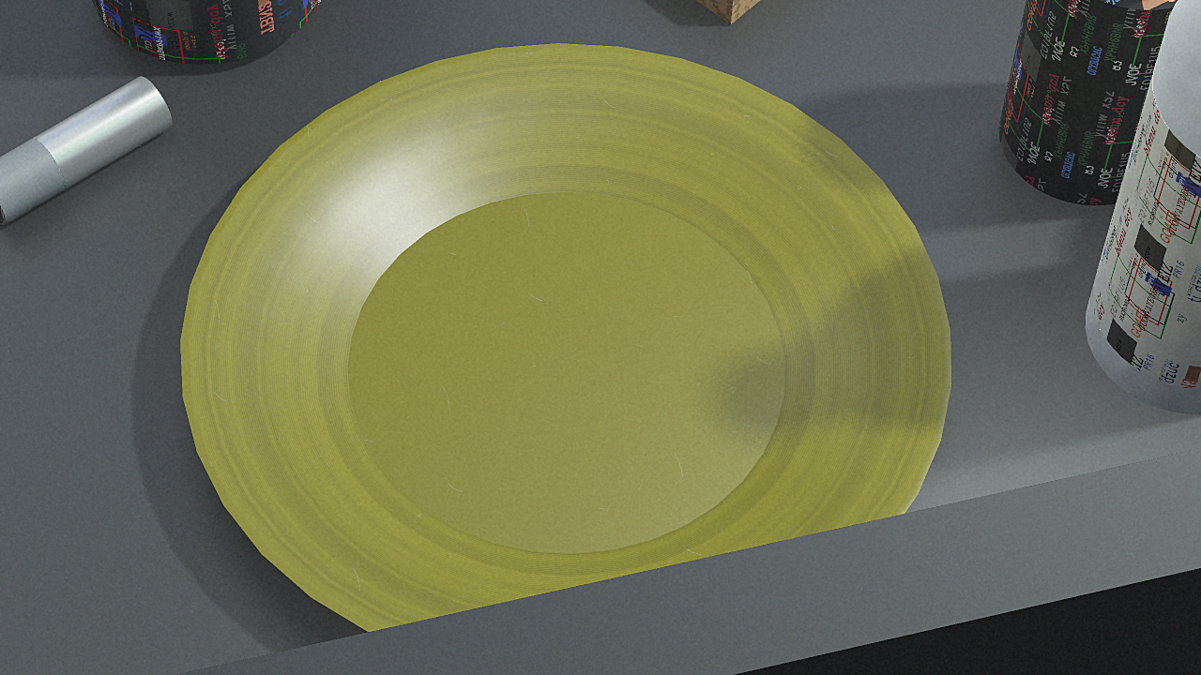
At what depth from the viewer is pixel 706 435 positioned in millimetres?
921

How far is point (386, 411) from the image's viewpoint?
0.924 m

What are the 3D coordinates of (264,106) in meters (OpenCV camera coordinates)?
(-0.121, -0.083, 1.003)

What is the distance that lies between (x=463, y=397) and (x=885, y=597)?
1.709ft

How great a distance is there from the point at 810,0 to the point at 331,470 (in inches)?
10.66

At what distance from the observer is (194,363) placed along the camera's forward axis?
0.913m

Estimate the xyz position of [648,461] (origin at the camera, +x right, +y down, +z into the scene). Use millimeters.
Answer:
(16, 41, 915)

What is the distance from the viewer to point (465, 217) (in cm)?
97.1

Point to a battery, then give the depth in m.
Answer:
(80, 146), 0.967 m

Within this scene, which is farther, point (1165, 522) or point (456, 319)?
point (456, 319)

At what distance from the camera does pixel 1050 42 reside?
926mm

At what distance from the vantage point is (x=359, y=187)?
96.7 cm

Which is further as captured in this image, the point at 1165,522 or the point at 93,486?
the point at 93,486

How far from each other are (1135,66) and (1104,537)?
51.8cm

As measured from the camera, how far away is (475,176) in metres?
0.977

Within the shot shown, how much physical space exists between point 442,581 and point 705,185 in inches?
7.24

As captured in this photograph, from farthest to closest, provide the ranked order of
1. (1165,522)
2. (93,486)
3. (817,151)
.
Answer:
(817,151), (93,486), (1165,522)

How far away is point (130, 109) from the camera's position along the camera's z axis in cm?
97.5
